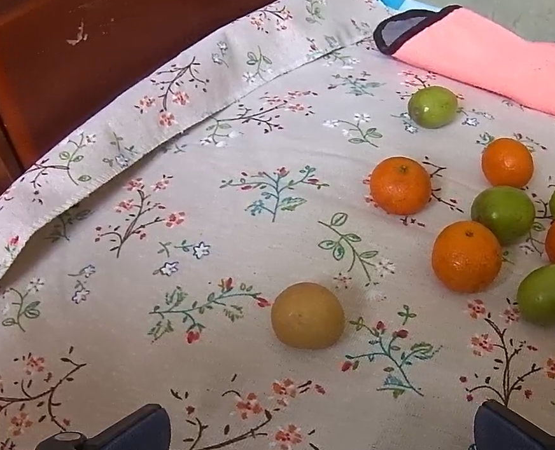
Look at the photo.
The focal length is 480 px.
Input: Is the spot at (109,269) less than 15 centimeters from the camera?
Output: no
Input: Is the spot at (337,161) less than 20 centimeters from the camera?
Output: no
Input: Is the spot at (366,360) less than 50 centimeters from the camera?
Output: yes
Input: Is the spot at (140,162) less than 49 centimeters from the camera?
Output: yes
